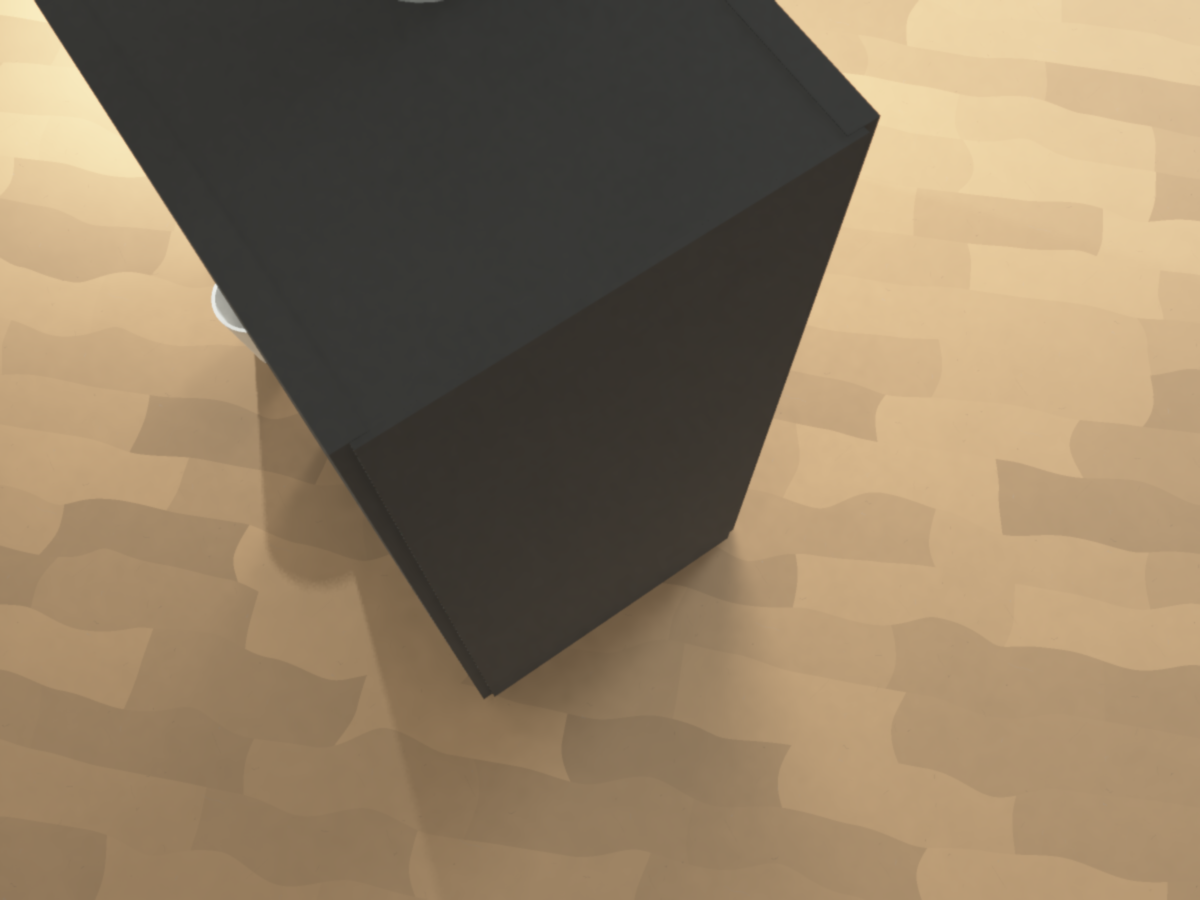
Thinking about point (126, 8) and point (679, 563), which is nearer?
point (126, 8)

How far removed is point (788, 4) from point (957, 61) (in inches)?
7.37

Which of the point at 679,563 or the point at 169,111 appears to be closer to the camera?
the point at 169,111

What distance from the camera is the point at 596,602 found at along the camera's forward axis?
3.111 ft

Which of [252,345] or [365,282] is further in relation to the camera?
[252,345]

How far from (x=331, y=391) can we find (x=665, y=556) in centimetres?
54.3

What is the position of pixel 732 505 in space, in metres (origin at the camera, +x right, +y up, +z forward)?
(0.106, -0.045, 0.957)

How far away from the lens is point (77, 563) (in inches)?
41.69

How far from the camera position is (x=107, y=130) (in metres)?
1.217

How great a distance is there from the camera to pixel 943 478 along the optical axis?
42.66 inches

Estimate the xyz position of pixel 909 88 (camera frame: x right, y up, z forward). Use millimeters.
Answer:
(320, 373, 1231)

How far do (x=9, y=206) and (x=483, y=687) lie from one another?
2.270 ft

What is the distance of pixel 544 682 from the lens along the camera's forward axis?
1.021 metres

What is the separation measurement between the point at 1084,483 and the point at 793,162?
70.8 centimetres

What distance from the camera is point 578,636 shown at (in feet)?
3.347

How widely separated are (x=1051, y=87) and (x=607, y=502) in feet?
2.618

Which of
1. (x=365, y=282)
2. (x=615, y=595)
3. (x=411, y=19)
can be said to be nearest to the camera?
(x=365, y=282)

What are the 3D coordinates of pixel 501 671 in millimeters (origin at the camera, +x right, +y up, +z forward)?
(-78, -176, 946)

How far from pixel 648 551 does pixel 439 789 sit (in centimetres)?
27.9

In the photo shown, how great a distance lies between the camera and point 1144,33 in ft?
4.114

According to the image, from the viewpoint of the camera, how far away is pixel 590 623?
39.56 inches

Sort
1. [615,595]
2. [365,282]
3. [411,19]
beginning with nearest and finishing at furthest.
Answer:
[365,282]
[411,19]
[615,595]

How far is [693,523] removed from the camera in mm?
924
